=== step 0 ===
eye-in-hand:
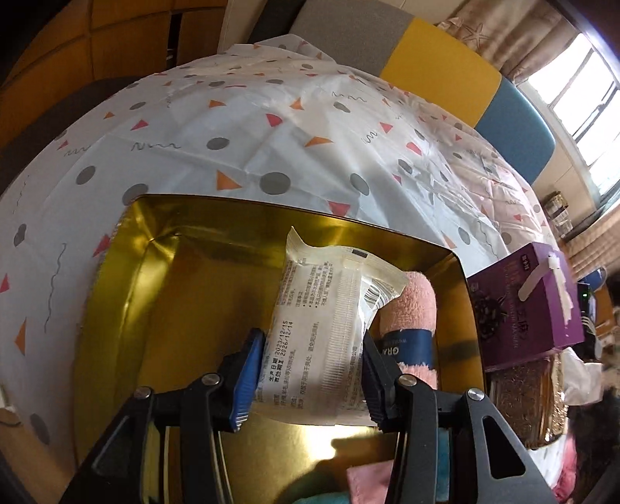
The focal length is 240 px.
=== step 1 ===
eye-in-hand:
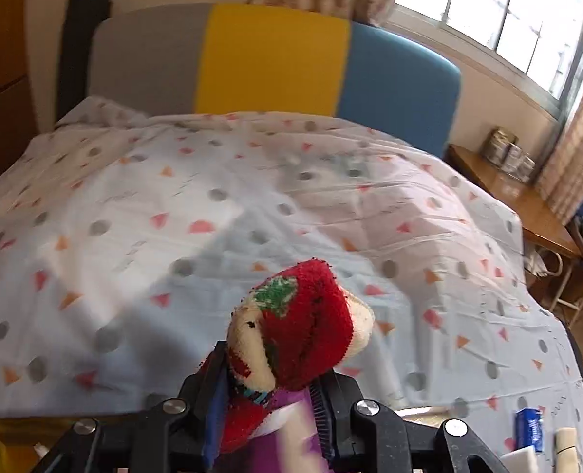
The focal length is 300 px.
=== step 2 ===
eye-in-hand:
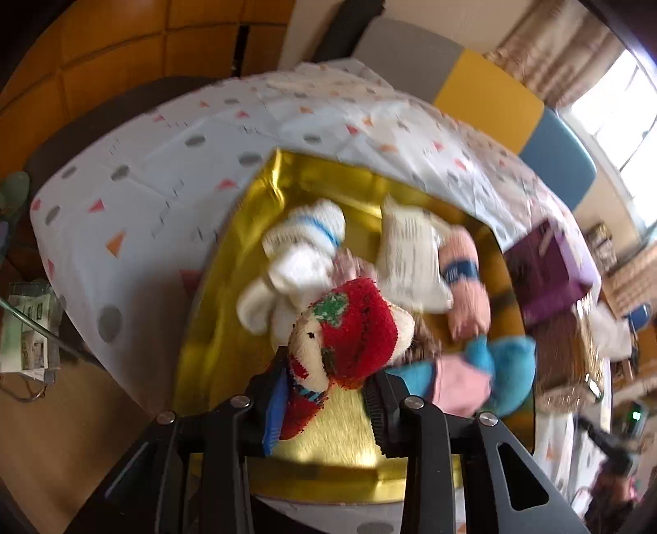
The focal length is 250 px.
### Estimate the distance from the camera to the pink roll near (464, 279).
8.4 inches

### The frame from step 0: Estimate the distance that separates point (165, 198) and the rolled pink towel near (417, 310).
7.7 inches

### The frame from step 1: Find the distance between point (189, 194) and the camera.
17.7 inches

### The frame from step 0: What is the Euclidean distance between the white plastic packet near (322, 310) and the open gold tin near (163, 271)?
5.1 inches

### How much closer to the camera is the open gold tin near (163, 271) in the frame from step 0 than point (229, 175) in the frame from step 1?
14.7 inches

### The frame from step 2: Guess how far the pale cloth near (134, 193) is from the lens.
8.4 inches

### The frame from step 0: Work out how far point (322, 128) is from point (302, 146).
2.0 inches

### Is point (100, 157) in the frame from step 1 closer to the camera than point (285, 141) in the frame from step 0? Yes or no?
no

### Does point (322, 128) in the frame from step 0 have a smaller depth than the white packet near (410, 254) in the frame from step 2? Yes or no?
no

